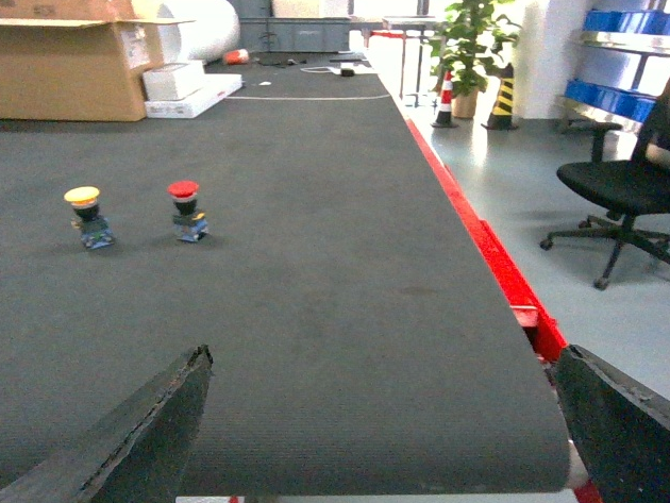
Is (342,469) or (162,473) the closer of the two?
(162,473)

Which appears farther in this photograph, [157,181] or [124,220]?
[157,181]

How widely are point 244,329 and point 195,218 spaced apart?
212 mm

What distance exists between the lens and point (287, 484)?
0.334m

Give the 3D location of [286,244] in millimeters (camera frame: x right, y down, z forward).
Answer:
(-67, -10, 602)

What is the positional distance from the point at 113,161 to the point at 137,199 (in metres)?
0.247

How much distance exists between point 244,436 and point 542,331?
32.8cm

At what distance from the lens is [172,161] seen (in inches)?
36.30

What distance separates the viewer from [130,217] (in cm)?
67.1

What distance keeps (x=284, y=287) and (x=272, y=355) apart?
113 mm

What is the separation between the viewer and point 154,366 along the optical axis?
397mm

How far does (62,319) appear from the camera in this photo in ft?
1.493

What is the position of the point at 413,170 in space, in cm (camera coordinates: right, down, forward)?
(16.0, -16.5, 87.6)

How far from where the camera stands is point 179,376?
0.085 metres

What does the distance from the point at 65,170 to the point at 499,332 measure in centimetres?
87.2

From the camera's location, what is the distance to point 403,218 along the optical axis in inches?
26.82

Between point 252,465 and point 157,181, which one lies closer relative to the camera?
point 252,465

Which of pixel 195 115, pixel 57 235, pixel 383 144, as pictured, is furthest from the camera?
pixel 195 115

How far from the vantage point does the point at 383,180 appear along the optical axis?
83.3cm

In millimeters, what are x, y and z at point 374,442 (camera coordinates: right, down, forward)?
(32, 154, 340)

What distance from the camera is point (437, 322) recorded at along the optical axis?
45.1cm

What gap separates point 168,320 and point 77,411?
0.120 m

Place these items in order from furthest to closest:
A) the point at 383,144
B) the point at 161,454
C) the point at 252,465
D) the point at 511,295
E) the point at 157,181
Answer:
the point at 383,144 > the point at 157,181 > the point at 511,295 > the point at 252,465 > the point at 161,454
